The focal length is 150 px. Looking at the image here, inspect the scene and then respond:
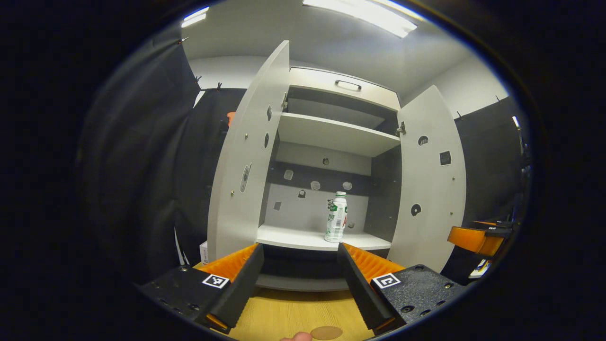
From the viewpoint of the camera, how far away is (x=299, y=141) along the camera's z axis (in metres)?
0.698

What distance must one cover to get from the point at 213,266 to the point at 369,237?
640mm

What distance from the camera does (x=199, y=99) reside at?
0.835m

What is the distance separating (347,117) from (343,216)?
0.511 meters

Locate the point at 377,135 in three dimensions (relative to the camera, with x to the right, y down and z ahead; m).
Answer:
(0.275, -0.154, 0.490)

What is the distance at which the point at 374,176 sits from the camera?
2.229 feet

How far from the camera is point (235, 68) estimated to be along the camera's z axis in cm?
102.2

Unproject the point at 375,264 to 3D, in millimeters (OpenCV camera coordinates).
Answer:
(57, 82, 87)

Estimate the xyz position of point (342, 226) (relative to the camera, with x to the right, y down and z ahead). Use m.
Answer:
(0.135, 0.204, 0.466)

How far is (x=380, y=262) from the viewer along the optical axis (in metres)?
0.088

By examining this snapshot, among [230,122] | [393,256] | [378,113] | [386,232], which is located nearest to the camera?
[393,256]

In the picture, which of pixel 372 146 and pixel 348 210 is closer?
pixel 372 146

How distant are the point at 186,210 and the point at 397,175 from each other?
1115 millimetres

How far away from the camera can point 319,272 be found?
1.686ft

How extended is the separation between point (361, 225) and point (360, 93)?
2.300 feet

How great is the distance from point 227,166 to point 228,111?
983mm

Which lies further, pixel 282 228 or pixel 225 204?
pixel 282 228

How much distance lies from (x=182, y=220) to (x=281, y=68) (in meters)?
0.998

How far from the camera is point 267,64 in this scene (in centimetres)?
21.7

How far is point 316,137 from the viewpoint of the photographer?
2.036ft

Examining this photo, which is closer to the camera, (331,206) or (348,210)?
(331,206)

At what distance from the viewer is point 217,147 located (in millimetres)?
842

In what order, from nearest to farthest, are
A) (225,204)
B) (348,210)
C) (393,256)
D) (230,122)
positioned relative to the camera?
(225,204)
(393,256)
(348,210)
(230,122)
